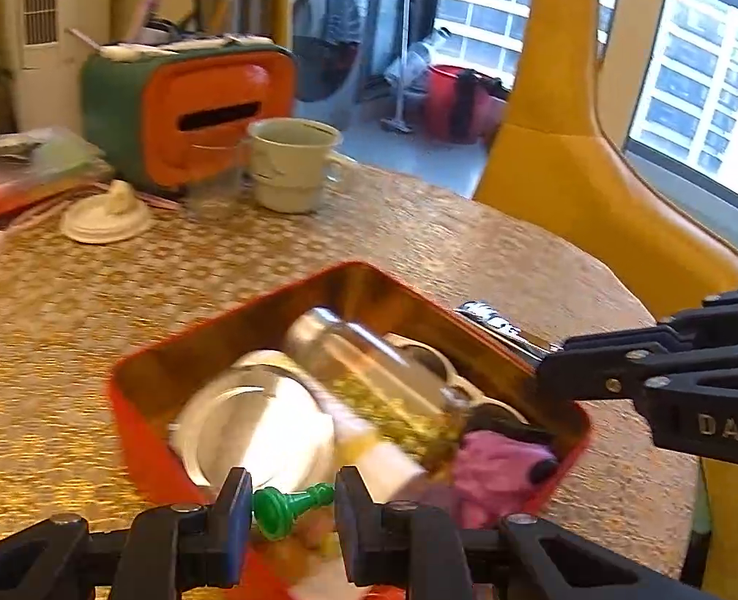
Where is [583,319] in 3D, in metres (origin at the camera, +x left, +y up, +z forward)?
(-0.193, -0.014, 0.465)

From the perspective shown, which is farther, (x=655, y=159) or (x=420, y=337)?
(x=655, y=159)

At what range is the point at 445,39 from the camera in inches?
108.32

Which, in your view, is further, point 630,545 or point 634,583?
point 630,545

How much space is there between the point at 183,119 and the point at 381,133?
2174 mm

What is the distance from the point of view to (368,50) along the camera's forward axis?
2400 millimetres

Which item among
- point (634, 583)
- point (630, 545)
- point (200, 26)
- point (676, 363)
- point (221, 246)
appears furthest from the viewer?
point (200, 26)

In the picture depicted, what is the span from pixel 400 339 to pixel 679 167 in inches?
106.44

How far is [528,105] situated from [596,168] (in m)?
0.167

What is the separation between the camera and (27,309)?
13.83 inches

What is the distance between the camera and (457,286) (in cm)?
46.8

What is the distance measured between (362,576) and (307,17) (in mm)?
2041

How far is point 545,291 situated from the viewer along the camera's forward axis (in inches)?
19.22

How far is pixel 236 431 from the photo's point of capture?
222mm

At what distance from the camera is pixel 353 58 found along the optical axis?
7.115 feet

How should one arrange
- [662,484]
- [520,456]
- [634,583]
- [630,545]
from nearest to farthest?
[634,583], [520,456], [630,545], [662,484]

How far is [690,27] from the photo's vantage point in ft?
7.064

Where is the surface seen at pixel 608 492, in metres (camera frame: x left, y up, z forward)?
(-0.155, -0.116, 0.309)

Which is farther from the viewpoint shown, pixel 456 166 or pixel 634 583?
pixel 456 166

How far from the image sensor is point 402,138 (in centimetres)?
253.7

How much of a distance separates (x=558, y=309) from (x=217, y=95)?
37.0cm

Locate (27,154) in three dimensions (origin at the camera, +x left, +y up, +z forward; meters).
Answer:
(0.317, 0.147, 0.436)

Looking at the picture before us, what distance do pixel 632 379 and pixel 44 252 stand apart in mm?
449
